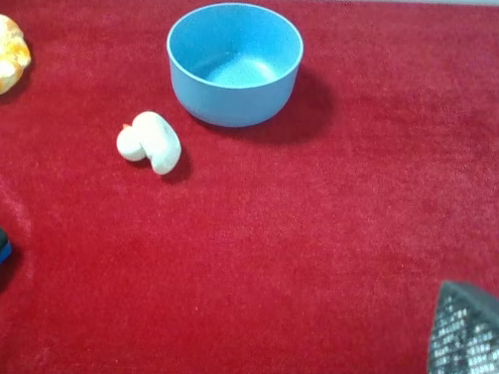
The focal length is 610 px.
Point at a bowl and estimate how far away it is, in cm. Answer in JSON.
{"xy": [234, 52], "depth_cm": 58.5}
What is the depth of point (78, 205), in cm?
47.5
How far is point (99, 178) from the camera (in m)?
0.492
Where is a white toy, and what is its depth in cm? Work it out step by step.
Location: (151, 138)
Edge pixels: (124, 128), (179, 154)
Size in the image = sqrt((179 - 124)^2 + (154 - 128)^2) = 61 px
Actual size ≈ 5.1 cm
Distance = focal length * actual size / size in the image = 610 * 5.1 / 61 = 51.0 cm
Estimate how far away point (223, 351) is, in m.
0.397
